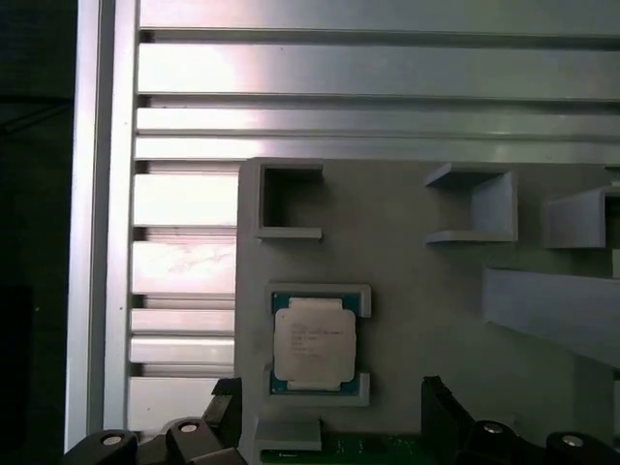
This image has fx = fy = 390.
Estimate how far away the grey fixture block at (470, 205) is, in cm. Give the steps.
Real size ~ 3.7 cm
Endpoints: (470, 163), (471, 241)
Size in the image = sqrt((471 - 470)**2 + (241 - 163)**2) = 78 px
Distance from the camera = focal length * real size / size in the image = 390 * 3.7 / 78 = 18.5 cm
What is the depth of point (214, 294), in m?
0.226
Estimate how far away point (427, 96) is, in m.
0.231
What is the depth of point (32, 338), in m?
1.057
